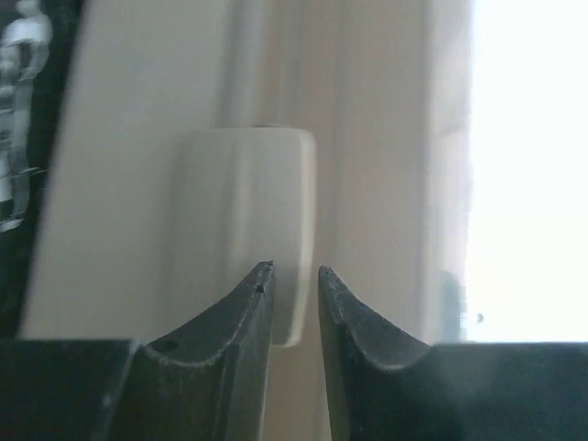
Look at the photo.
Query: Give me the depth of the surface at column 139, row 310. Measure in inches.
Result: 6.8
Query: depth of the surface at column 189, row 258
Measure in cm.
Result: 17.1
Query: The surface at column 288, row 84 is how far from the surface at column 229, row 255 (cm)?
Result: 8.3
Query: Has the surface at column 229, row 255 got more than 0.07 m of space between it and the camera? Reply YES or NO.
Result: YES.
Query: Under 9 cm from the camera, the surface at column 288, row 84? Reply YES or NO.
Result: NO.
